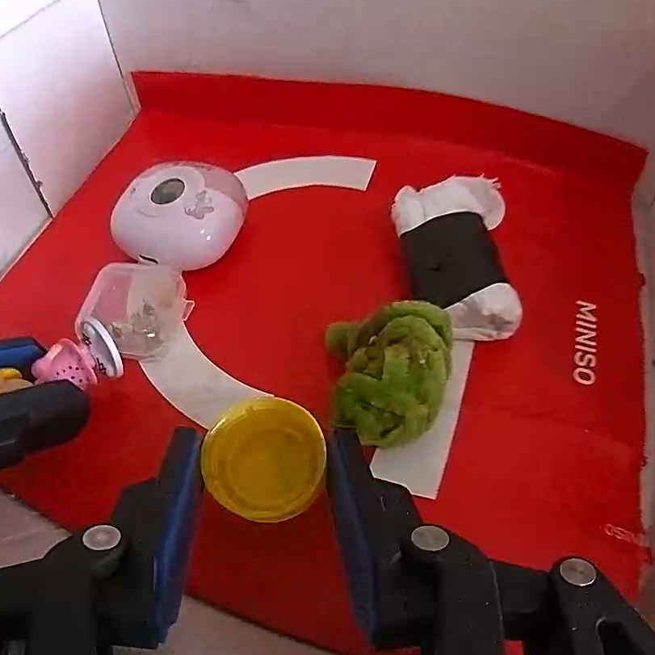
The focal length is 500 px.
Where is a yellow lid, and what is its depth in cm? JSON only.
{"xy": [263, 468], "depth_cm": 11.9}
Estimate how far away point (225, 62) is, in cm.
21.9
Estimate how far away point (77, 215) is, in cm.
22.0
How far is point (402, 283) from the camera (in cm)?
17.0
